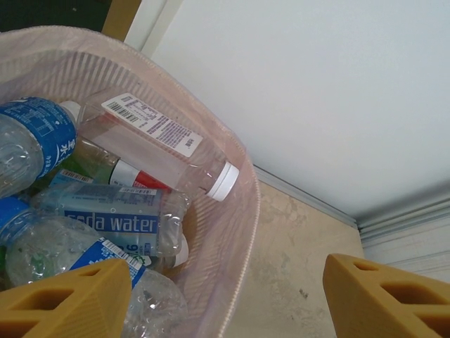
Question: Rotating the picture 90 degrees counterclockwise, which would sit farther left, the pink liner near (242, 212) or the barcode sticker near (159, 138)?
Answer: The barcode sticker

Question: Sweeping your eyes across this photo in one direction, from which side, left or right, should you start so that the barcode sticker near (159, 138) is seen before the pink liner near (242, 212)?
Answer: Left

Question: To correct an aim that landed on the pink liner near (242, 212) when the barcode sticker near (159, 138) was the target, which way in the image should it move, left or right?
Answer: Left

